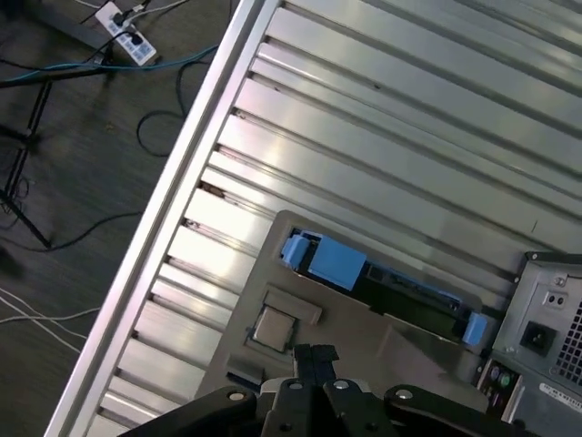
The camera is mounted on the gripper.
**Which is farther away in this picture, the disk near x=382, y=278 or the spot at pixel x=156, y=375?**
spot at pixel x=156, y=375

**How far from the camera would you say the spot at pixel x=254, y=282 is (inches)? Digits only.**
13.5

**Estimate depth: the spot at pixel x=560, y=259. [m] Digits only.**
0.306

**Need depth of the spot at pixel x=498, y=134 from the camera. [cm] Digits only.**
35.9

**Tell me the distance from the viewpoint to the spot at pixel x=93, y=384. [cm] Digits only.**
34.7

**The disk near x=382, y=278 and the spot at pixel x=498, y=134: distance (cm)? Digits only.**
25.5

